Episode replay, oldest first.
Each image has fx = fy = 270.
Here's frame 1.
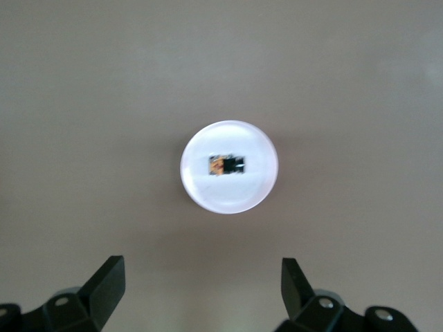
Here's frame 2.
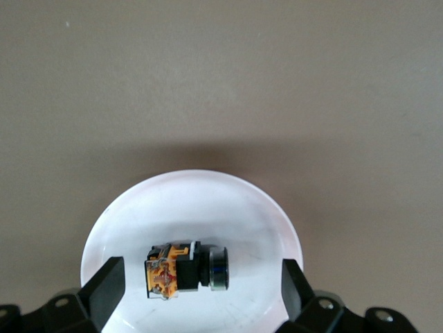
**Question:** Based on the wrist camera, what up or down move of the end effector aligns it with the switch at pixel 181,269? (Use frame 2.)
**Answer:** down: 2.7 centimeters

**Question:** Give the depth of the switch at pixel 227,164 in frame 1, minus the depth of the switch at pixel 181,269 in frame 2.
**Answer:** 31.2 centimeters

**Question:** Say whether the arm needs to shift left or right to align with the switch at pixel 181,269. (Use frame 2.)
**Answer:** left

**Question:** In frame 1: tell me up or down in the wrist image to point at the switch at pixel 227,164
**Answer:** up

